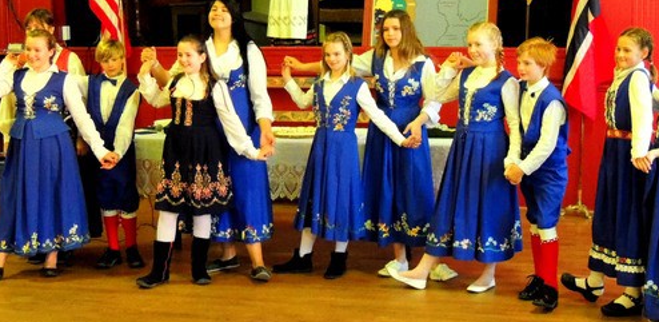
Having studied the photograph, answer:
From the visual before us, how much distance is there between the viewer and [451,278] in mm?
4912

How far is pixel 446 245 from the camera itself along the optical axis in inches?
180

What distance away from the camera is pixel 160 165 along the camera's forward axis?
488 centimetres

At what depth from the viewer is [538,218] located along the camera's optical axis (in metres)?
4.36

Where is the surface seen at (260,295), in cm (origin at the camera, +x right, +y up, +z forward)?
(-33, -64, 460)

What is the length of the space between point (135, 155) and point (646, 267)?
273 centimetres

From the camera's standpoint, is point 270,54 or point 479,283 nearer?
point 479,283

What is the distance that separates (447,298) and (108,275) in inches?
69.9

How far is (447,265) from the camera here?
5193 millimetres

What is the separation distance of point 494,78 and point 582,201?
2831mm

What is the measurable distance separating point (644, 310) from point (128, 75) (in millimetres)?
4929

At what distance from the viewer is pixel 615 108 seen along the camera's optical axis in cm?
413

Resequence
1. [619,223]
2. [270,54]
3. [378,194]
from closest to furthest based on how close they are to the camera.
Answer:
[619,223] → [378,194] → [270,54]

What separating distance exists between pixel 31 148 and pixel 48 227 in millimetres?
407

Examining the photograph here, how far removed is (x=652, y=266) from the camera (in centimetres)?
387

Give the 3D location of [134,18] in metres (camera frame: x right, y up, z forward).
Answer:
(-1.70, 1.24, 8.43)

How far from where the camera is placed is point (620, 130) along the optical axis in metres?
4.13

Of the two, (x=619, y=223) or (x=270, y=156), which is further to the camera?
(x=270, y=156)

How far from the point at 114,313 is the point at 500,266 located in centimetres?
208

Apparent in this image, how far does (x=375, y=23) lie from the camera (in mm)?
7403

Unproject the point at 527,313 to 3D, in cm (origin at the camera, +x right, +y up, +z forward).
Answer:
(89, -68, 429)

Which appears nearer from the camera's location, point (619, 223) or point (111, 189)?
point (619, 223)

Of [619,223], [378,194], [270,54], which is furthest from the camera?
[270,54]
